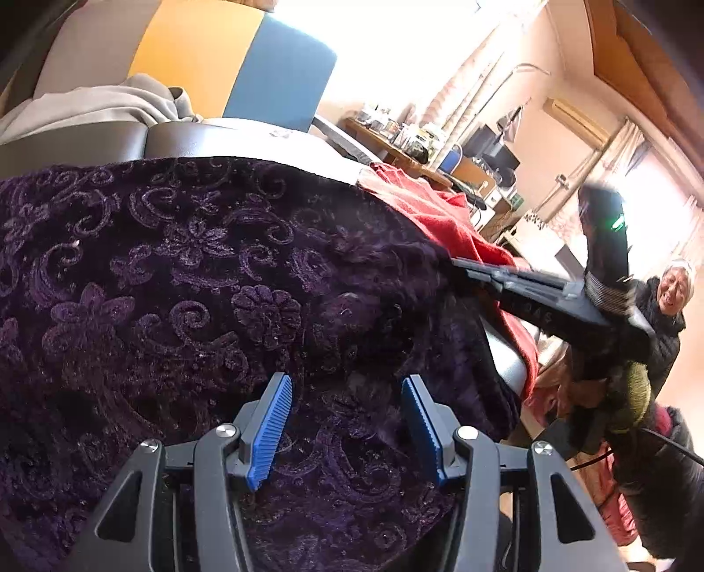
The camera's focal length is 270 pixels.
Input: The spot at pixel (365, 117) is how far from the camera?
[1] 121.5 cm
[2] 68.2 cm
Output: 1
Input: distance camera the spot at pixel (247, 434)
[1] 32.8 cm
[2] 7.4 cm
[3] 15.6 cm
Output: 2
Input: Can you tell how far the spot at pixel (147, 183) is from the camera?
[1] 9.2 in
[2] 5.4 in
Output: 2
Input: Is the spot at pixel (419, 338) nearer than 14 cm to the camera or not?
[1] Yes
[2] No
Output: 2
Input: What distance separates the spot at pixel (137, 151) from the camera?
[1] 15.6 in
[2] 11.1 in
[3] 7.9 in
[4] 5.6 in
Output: 3
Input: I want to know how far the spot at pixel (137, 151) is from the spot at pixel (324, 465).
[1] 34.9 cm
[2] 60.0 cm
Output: 1
